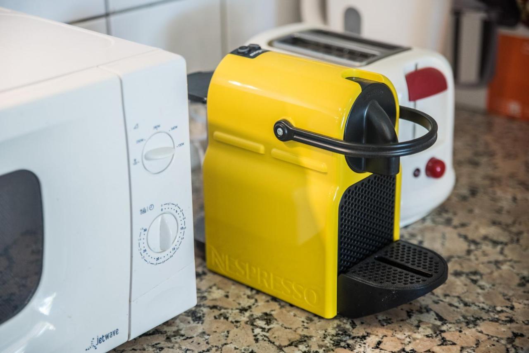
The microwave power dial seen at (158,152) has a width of 38 mm.
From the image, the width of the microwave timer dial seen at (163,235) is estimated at 39 mm.
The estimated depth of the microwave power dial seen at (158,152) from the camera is 924 mm.
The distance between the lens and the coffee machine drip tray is 1019 mm.
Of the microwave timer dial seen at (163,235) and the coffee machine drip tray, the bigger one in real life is the coffee machine drip tray.
